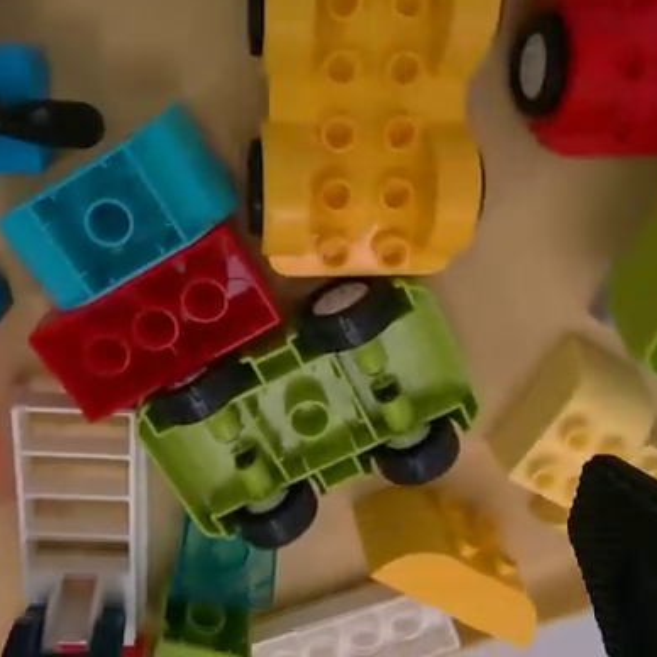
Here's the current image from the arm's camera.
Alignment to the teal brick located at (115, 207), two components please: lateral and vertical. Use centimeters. 3.8 centimeters to the left and 0.7 centimeters up
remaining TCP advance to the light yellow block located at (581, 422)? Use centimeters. 9.5 centimeters
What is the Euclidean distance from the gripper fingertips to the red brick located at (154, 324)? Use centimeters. 9.5 centimeters
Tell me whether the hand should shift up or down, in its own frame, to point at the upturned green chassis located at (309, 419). down
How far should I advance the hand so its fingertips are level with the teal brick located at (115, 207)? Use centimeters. 9.3 centimeters
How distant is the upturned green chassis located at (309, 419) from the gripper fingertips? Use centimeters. 10.9 centimeters
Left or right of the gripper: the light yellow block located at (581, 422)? right
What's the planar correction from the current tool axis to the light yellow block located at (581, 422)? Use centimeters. 10.3 centimeters to the right and 6.7 centimeters down
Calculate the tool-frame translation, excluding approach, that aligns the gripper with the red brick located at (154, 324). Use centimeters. 2.9 centimeters to the left and 2.5 centimeters down
